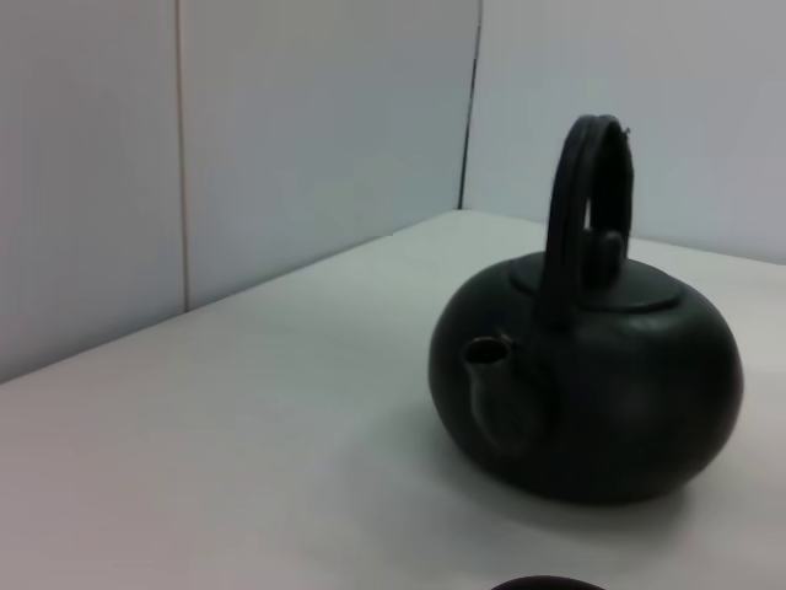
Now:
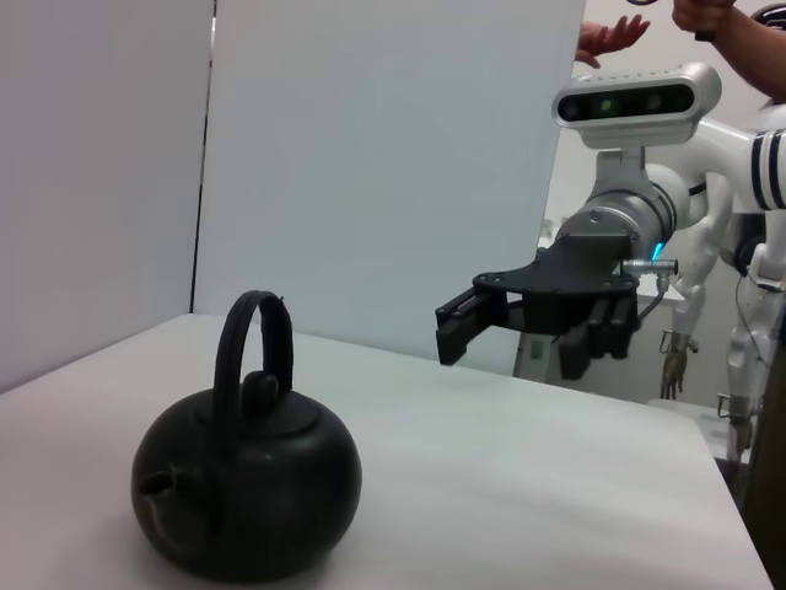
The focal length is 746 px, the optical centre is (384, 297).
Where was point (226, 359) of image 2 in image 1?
[566, 201]
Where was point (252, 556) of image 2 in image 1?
[596, 467]
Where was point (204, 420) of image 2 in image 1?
[525, 288]
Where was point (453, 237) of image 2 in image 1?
out of view
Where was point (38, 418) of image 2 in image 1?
[315, 301]
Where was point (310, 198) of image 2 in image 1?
[604, 65]
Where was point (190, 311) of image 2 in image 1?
[459, 207]
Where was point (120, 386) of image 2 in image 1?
[395, 275]
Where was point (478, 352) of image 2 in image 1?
out of view
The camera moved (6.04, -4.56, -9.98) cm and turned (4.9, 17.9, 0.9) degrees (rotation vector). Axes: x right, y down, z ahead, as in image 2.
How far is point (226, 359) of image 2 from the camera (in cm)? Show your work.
Match in image 1: (566, 201)
Lens distortion: small
Corrected for the turn = (566, 201) rotated by (-4.9, -17.9, -0.9) degrees = (328, 266)
Parallax in x = 328 - 226 = 102 px
Pixels from centre = 328 - 384 = -56 px
Depth = (focal length * move right - pixels from centre * move ahead) / parallax = (746 * 6.04 - (-56) * (-9.98)) / 102 = (4505.84 - 558.88) / 102 = 3946.96 / 102 = 38.7 cm
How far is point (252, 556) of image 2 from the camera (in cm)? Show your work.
Match in image 1: (596, 467)
Lens distortion: small
Corrected for the turn = (596, 467) rotated by (-4.9, -17.9, -0.9) degrees = (362, 527)
Parallax in x = 362 - 252 = 110 px
Pixels from centre = 362 - 384 = -22 px
Depth = (focal length * move right - pixels from centre * move ahead) / parallax = (746 * 6.04 - (-22) * (-9.98)) / 110 = (4505.84 - 219.56) / 110 = 4286.28 / 110 = 39.0 cm
